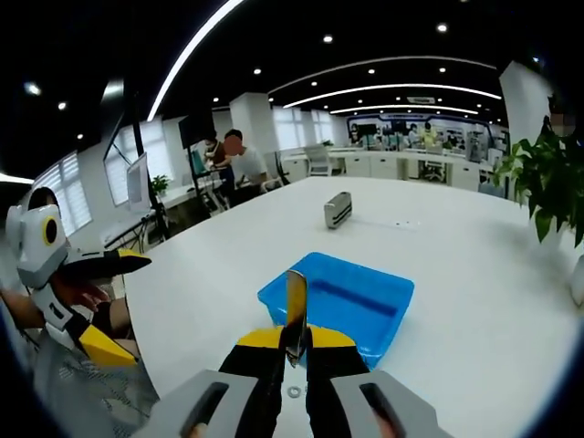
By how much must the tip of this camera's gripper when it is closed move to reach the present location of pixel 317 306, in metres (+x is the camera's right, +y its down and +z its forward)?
(0.028, 0.045, 0.139)

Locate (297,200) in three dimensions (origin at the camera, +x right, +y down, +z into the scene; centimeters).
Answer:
(1.3, -13.0, 77.3)

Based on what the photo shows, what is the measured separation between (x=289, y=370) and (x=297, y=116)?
6.302 metres

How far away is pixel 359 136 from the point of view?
4.783 meters

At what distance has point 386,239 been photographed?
0.399m

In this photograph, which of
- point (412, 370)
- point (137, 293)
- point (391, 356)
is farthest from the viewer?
point (137, 293)

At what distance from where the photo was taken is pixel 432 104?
340.2 centimetres

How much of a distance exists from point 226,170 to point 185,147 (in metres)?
0.770

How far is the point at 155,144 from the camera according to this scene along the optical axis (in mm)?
3104

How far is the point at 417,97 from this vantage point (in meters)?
3.350

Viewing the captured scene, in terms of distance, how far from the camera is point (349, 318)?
0.768ft

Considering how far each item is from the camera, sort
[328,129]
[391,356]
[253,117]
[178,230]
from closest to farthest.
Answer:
[391,356] < [178,230] < [253,117] < [328,129]

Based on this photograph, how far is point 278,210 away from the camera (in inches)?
27.12

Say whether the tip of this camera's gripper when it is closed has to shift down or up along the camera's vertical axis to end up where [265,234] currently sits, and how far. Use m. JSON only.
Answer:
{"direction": "up", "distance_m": 0.055}

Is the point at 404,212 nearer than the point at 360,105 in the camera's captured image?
Yes

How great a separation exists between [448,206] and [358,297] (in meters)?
0.533

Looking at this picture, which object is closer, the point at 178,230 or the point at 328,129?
the point at 178,230

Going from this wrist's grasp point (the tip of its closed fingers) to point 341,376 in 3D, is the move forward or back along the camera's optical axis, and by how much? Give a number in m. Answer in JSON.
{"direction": "back", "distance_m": 0.072}

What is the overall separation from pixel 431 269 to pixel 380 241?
0.140m

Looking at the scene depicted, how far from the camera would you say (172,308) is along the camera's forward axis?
0.289m

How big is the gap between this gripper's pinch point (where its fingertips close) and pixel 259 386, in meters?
0.079

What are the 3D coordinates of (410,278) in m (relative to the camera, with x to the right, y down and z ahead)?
(0.193, 0.078, 0.276)

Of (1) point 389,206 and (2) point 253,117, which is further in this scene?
(2) point 253,117

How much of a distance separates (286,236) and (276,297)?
0.818ft

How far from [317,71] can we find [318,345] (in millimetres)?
4131

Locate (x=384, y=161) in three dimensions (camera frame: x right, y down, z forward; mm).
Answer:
(1209, -948, 2274)

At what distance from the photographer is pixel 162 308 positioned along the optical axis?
28.9cm
